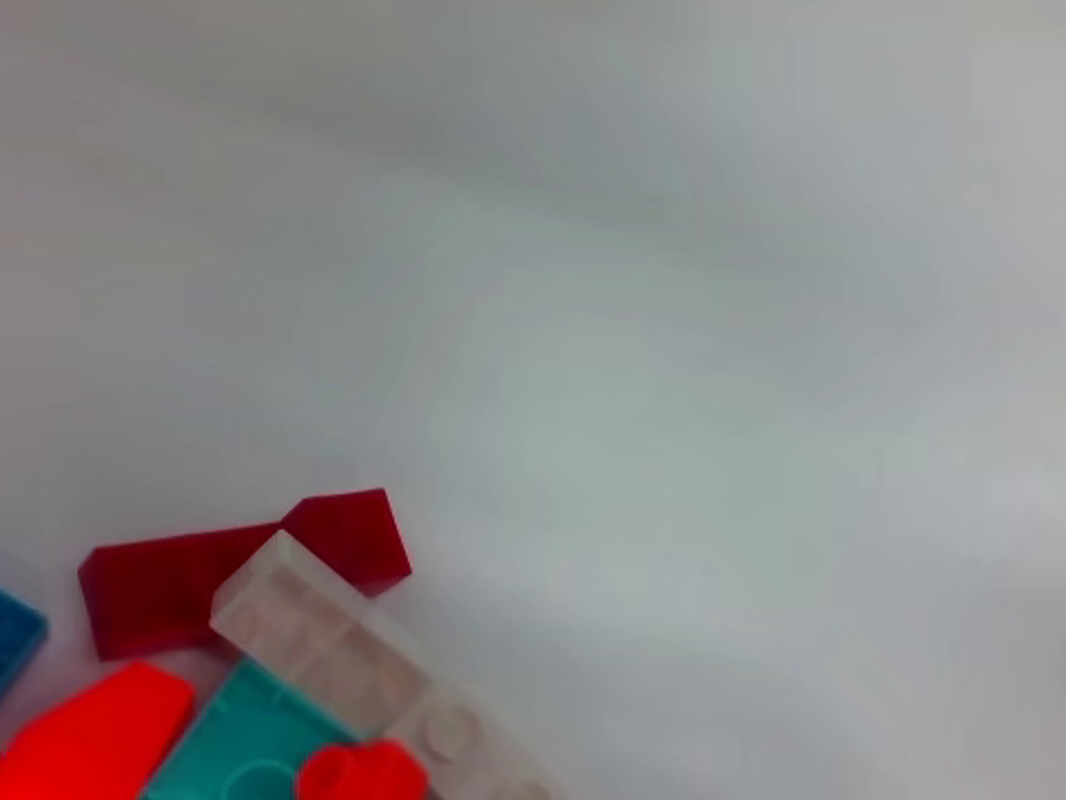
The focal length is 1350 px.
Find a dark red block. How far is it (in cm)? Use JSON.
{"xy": [349, 530], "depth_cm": 21.8}
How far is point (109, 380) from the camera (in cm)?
22.6
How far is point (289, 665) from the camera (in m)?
0.203
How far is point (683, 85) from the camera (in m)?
0.280
